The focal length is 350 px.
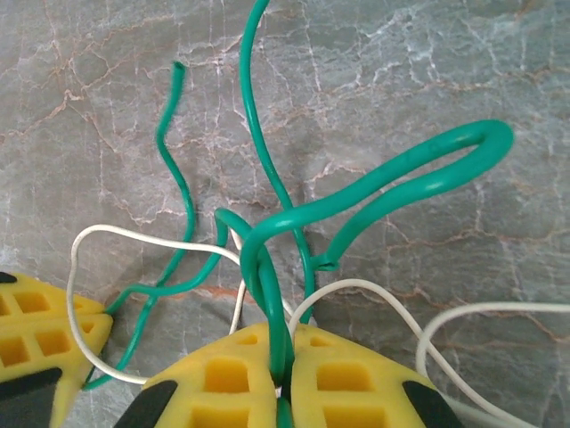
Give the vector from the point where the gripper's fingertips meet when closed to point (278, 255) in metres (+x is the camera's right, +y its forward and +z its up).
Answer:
(-0.004, 0.021, 0.021)

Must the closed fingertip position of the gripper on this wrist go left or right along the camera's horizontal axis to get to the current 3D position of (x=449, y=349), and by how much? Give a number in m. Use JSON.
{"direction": "right", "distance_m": 0.043}

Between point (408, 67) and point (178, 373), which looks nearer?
point (178, 373)

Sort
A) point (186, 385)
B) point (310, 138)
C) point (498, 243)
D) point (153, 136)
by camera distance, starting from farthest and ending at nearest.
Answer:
point (153, 136), point (310, 138), point (498, 243), point (186, 385)

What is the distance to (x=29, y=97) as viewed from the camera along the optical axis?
0.575 ft

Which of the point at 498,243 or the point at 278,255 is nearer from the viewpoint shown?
the point at 498,243

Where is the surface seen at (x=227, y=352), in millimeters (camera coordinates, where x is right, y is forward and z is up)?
(-13, 74, -30)

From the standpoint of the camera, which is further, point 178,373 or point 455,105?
point 455,105

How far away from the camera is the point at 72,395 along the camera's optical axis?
116 mm

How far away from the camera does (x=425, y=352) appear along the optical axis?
0.10 meters

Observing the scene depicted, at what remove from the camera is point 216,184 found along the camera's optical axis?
12.5 cm

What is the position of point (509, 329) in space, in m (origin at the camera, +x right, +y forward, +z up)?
(0.056, 0.087, -0.030)

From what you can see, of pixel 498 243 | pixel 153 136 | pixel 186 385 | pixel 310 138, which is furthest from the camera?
pixel 153 136

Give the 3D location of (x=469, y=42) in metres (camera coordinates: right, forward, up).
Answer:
(0.048, 0.092, 0.045)

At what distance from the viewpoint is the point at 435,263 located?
94mm

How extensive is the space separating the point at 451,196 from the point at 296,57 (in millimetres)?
65

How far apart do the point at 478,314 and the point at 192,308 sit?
0.09 m

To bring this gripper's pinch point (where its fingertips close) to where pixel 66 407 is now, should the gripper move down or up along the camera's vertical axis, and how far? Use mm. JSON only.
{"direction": "down", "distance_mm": 31}

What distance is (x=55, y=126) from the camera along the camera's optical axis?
0.17 metres

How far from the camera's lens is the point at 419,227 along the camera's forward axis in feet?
0.32

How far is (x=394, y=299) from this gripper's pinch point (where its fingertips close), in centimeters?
3.2

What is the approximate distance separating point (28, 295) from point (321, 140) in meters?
0.12

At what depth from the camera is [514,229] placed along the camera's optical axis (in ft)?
0.28

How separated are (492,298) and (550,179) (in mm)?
32

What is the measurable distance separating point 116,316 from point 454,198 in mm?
137

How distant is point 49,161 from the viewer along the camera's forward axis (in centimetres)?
16.7

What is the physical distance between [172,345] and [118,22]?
137 mm
